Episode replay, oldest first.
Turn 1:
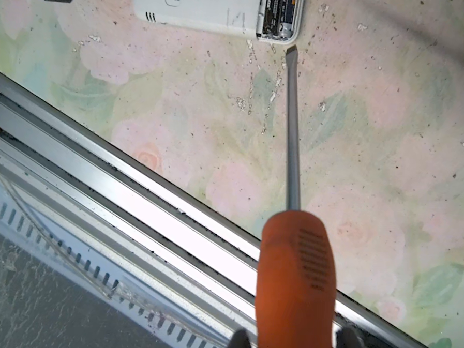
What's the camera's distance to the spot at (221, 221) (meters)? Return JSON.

{"estimate_m": 0.319}

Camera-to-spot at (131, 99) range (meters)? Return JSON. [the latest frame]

{"estimate_m": 0.321}

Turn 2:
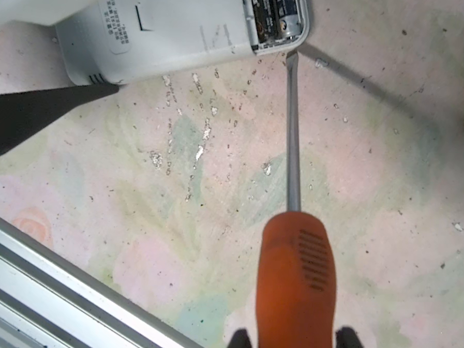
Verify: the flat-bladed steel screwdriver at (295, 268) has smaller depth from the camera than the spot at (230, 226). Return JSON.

{"estimate": true}

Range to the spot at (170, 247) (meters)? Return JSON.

{"estimate_m": 0.232}

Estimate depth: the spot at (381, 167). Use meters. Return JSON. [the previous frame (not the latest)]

{"estimate_m": 0.262}

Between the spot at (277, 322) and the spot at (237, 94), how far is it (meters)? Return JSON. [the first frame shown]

{"estimate_m": 0.227}

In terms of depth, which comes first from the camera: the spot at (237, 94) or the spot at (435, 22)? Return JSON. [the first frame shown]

{"estimate": "spot at (435, 22)"}

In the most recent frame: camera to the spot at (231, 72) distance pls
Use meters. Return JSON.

{"estimate_m": 0.195}

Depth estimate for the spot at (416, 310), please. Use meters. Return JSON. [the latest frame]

{"estimate_m": 0.198}

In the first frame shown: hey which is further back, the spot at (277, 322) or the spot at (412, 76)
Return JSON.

{"estimate": "spot at (412, 76)"}

